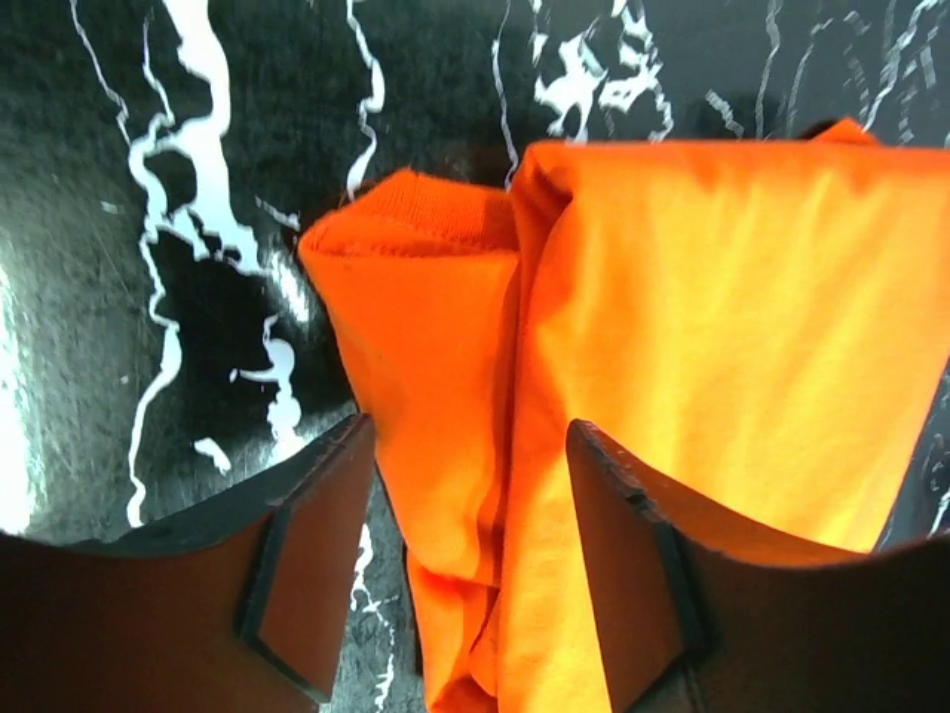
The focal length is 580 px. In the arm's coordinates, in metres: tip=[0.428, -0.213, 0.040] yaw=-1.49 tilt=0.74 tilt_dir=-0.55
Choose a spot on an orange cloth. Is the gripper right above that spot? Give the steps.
Orange cloth: pixel (734, 305)
Spot straight below the gripper: (459, 428)
Error right in the picture ≈ 0.083 m
Error up in the picture ≈ 0.029 m
Picture right, in the arm's axes = (cos(yaw), sin(yaw)) = (cos(-1.49), sin(-1.49)) = (0.081, -0.997)
Picture up, in the arm's axes = (-sin(yaw), cos(yaw)) = (0.997, 0.081)
Move = error right × picture right + error up × picture up = 0.083 × (0.081, -0.997) + 0.029 × (0.997, 0.081) = (0.036, -0.080) m
New position = tip + move = (0.428, -0.213) + (0.036, -0.080) = (0.464, -0.293) m
Length of the move = √(0.036² + (-0.080)²) = 0.088 m
Lined up (within 0.02 m)? 0.088 ≥ 0.02, so no
